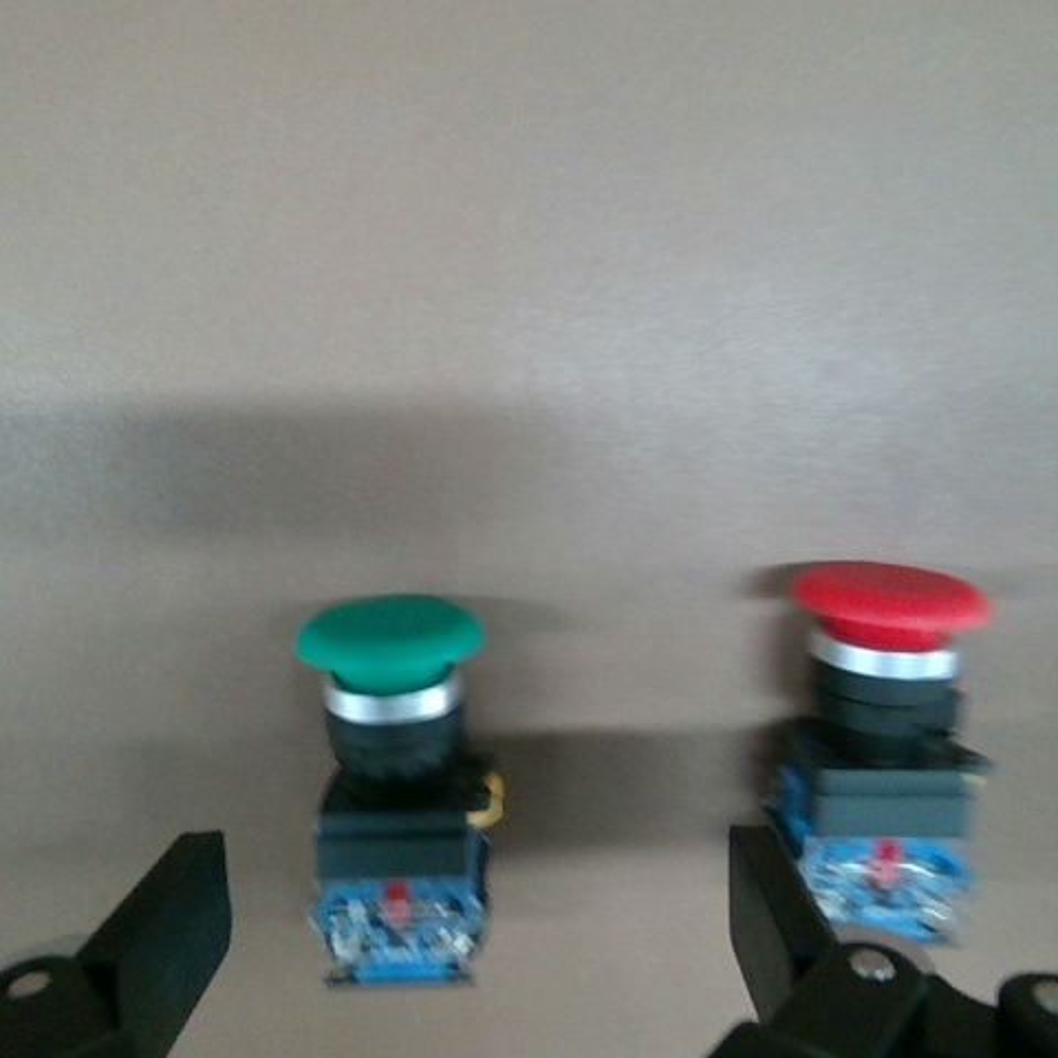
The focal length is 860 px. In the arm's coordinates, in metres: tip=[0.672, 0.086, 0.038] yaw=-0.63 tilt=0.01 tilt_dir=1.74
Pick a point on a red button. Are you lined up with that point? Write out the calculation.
Red button: at (887, 737)
Where the gripper would land: (483, 805)
Error right in the picture ≈ 0.085 m
Error up in the picture ≈ 0.015 m
Picture right, in the arm's axes = (cos(yaw), sin(yaw)) = (cos(-0.63), sin(-0.63)) = (0.808, -0.589)
Picture up, in the arm's axes = (-sin(yaw), cos(yaw)) = (0.589, 0.808)
Move = error right × picture right + error up × picture up = 0.085 × (0.808, -0.589) + 0.015 × (0.589, 0.808) = (0.078, -0.038) m
New position = tip + move = (0.672, 0.086) + (0.078, -0.038) = (0.750, 0.048) m
Distance to move = √(0.078² + (-0.038)²) = 0.087 m
Lined up (within 0.02 m)? 0.087 ≥ 0.02, so no
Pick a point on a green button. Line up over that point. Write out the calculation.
Green button: at (393, 761)
Where the gripper would land: (483, 805)
Error right in the picture ≈ -0.018 m
Error up in the picture ≈ 0.011 m
Picture right, in the arm's axes = (cos(yaw), sin(yaw)) = (cos(-0.63), sin(-0.63)) = (0.808, -0.589)
Picture up, in the arm's axes = (-sin(yaw), cos(yaw)) = (0.589, 0.808)
Move = error right × picture right + error up × picture up = -0.018 × (0.808, -0.589) + 0.011 × (0.589, 0.808) = (-0.008, 0.019) m
New position = tip + move = (0.672, 0.086) + (-0.008, 0.019) = (0.664, 0.105) m
Distance to move = √((-0.008)² + 0.019²) = 0.021 m
Lined up before the move (within 0.02 m)? 0.021 ≥ 0.02, so no
